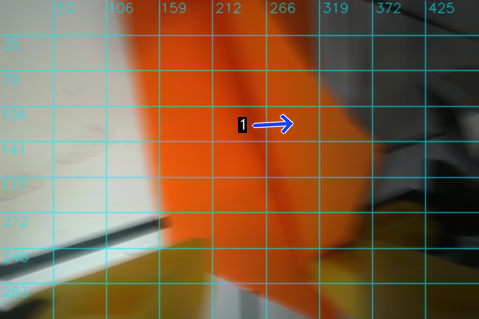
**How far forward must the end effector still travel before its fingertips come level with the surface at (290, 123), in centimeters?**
5.5 centimeters

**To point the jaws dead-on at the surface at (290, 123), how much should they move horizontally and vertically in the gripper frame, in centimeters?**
right: 0.3 centimeters, then up: 0.8 centimeters

